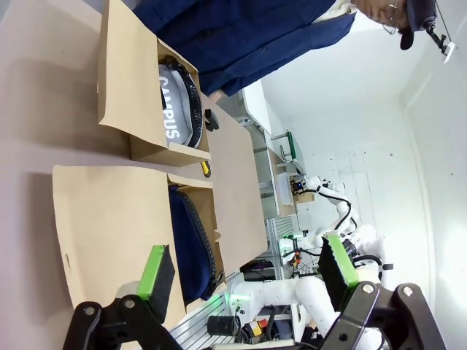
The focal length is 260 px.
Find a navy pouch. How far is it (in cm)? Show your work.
Position in the image: (191, 247)
Opposite edges: (187, 195), (205, 299)
Size in pixels = sqrt((205 - 187)^2 + (299 - 195)^2) = 106 px
Actual size ≈ 20.2 cm
Depth = focal length * actual size / size in pixels = 260 * 20.2 / 106 = 49.5 cm
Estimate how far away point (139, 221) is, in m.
0.35
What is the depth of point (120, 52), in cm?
30.7
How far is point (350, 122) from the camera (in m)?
3.34
